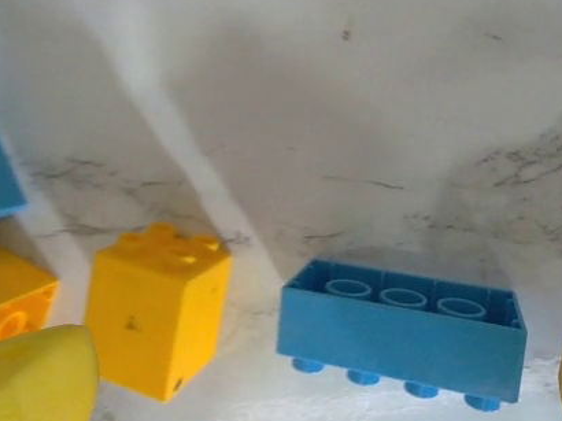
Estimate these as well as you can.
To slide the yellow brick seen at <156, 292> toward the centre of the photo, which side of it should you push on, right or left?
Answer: left
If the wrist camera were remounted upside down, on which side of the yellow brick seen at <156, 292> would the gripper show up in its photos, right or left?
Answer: left
